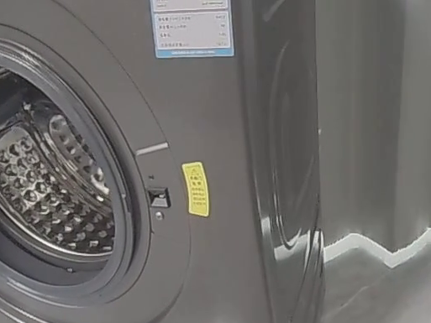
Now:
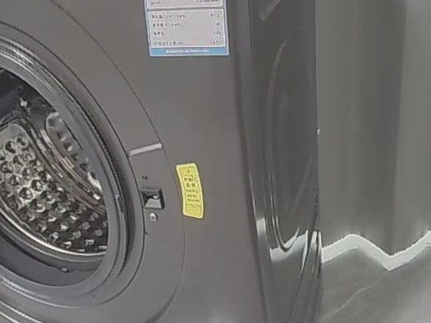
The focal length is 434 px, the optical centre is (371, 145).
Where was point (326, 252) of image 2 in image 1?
[328, 251]
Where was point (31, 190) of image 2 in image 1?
[35, 192]
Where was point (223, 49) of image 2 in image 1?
[228, 50]
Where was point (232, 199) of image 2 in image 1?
[237, 197]
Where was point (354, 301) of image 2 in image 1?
[356, 299]
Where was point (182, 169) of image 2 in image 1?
[188, 168]
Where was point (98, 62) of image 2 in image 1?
[105, 64]
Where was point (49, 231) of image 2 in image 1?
[54, 233]
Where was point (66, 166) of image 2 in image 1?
[70, 169]
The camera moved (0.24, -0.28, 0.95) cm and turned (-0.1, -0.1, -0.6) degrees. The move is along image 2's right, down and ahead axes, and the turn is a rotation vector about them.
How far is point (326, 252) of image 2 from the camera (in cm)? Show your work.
In image 1: (328, 251)
Lens distortion: small
Without the rotation = (328, 251) rotated by (0.1, 0.1, 0.6) degrees = (328, 250)
Disparity in x = 328 - 326 = 2 px, too small to triangulate
Depth by eye ≈ 104.6 cm
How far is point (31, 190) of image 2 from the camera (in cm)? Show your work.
In image 1: (35, 192)
Lens distortion: too large to triangulate
Depth by eye ≈ 58.9 cm
